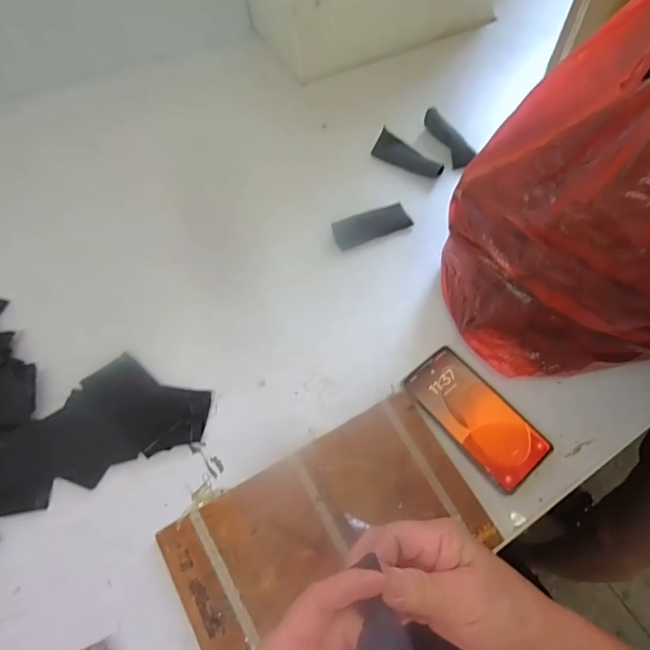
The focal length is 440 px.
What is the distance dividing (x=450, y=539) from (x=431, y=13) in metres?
0.887

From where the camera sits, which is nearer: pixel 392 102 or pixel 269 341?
pixel 269 341

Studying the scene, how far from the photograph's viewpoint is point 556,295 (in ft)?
1.263

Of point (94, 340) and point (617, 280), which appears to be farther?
point (94, 340)

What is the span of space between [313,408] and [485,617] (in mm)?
283

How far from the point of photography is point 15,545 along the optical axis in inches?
16.87

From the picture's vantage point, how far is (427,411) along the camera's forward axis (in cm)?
45.0

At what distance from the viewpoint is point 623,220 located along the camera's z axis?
0.929 ft

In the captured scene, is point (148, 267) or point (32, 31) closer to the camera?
point (148, 267)

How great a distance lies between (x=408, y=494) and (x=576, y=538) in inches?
20.30

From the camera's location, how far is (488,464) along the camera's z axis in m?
0.424

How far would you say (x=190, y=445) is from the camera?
46.2 centimetres

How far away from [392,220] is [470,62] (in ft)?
1.350

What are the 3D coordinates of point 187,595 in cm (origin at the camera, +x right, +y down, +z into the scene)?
(-11.7, 23.8, 38.7)

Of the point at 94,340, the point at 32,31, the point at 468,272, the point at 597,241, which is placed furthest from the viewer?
the point at 32,31

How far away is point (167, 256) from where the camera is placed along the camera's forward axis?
608mm

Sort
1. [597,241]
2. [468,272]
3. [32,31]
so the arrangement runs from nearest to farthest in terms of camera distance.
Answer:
[597,241], [468,272], [32,31]

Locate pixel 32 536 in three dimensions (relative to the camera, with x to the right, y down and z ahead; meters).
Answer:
(-0.265, 0.197, 0.430)

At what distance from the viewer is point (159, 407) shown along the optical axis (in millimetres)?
474

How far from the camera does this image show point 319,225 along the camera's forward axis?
0.613 m

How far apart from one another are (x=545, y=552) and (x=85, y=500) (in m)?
0.803

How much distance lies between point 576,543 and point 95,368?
0.803 meters

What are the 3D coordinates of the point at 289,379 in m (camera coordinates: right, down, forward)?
(-0.037, 0.062, 0.496)
